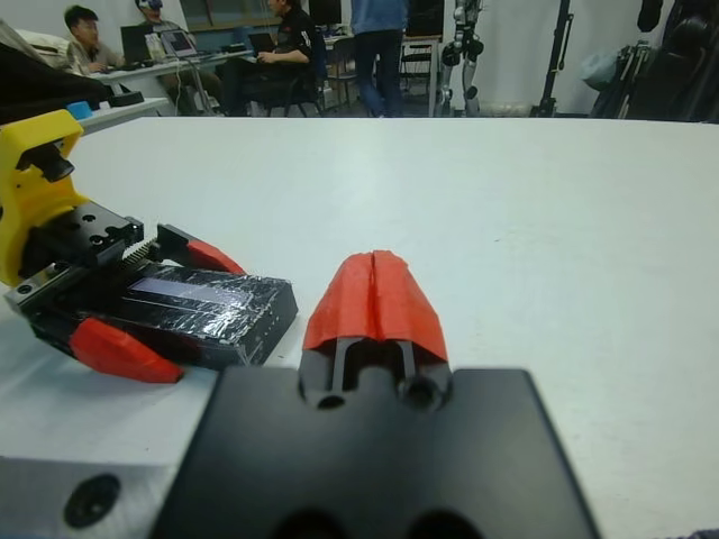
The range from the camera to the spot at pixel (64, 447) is 149 millimeters.
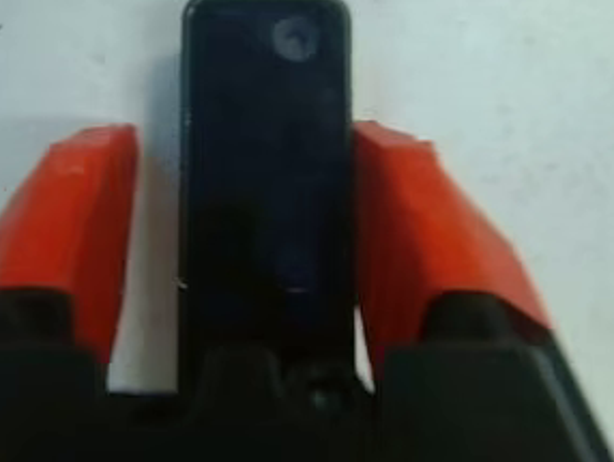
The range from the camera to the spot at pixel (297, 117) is 105 millimeters.
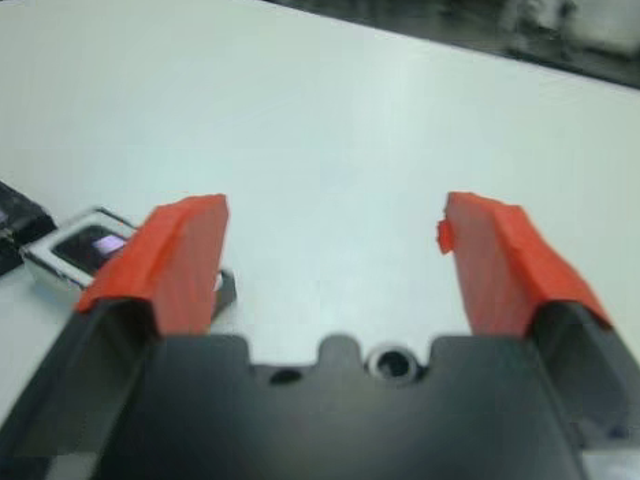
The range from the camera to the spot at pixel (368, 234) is 276 millimeters.
